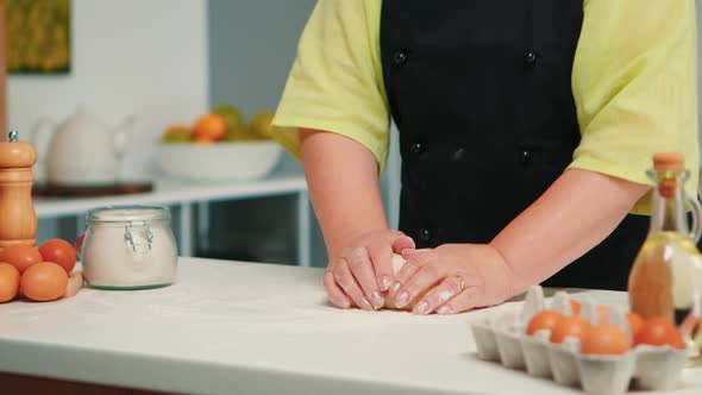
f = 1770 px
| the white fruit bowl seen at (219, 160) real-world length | 30 centimeters |
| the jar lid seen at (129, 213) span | 9 centimeters |
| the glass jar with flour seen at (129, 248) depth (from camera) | 199 centimeters |
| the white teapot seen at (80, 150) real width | 20 centimeters |
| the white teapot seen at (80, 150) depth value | 396 centimeters |
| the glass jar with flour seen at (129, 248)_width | 11 centimeters |
